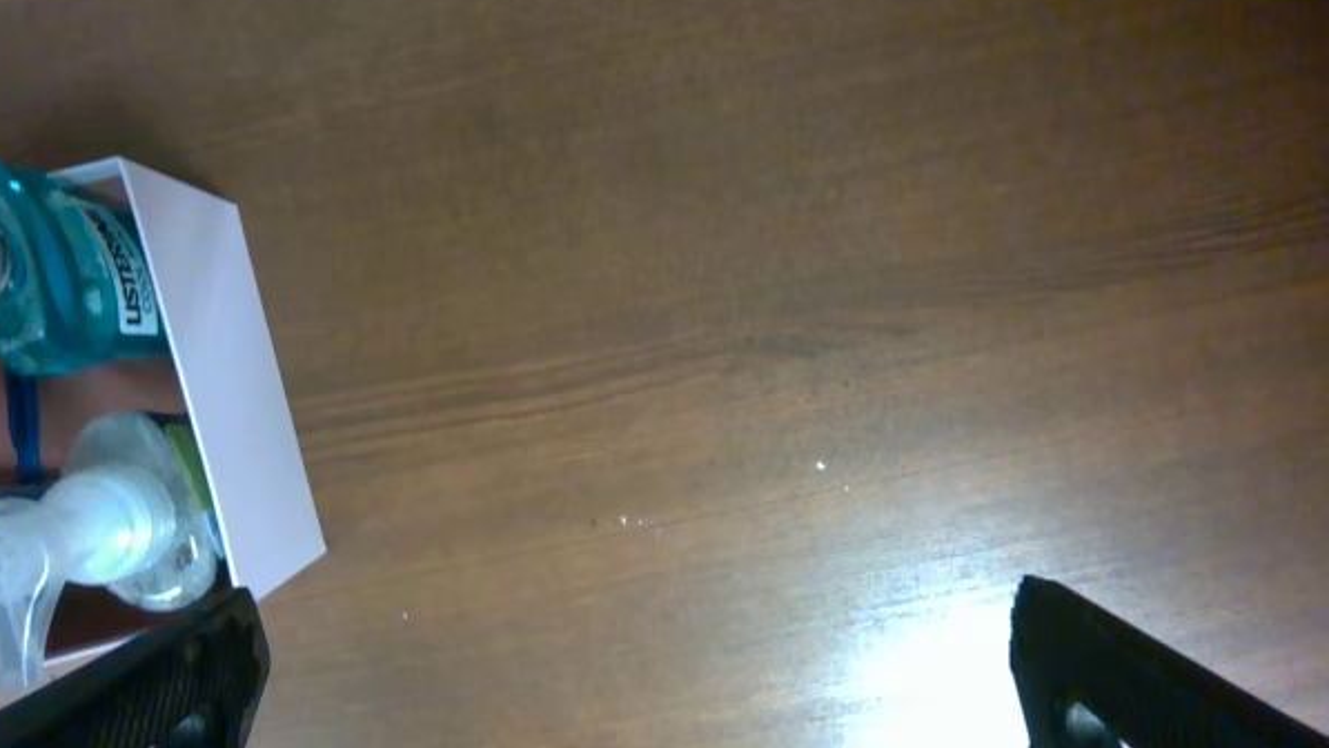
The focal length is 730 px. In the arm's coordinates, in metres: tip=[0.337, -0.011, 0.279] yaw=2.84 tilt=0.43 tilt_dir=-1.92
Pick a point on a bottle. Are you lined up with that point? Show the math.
Bottle: pixel (21, 254)
Where the gripper would land: (601, 433)
Offset right in the picture: about -0.198 m
Offset up in the picture: about 0.072 m
Picture right, in the arm's axes = (cos(yaw), sin(yaw)) = (cos(2.84), sin(2.84)) = (-0.955, 0.297)
Picture up, in the arm's axes = (-sin(yaw), cos(yaw)) = (-0.297, -0.955)
Move = offset right * picture right + offset up * picture up = -0.198 * (-0.955, 0.297) + 0.072 * (-0.297, -0.955) = (0.168, -0.128) m
Target = tip + move = (0.337, -0.011) + (0.168, -0.128) = (0.505, -0.139) m
Length of the move = sqrt(0.168^2 + (-0.128)^2) = 0.211 m
Lined up (within 0.02 m)? 0.211 >= 0.02, so no
